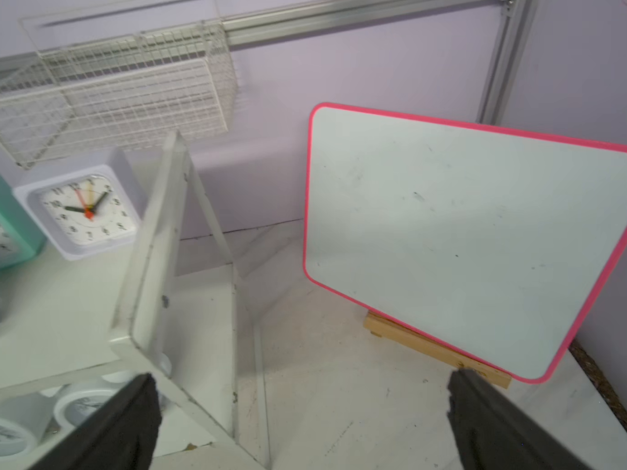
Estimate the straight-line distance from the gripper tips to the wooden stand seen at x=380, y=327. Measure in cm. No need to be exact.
39 cm.
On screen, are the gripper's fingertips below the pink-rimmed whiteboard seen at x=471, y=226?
Yes.
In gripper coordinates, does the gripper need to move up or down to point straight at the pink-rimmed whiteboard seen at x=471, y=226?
Down.
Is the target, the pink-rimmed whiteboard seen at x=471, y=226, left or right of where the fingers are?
Right.
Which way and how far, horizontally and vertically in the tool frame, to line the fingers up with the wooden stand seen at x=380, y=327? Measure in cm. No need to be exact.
11 cm right, 25 cm down.
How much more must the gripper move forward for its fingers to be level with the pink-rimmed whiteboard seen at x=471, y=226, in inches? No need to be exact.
10 in.
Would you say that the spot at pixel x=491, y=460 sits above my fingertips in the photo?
No.
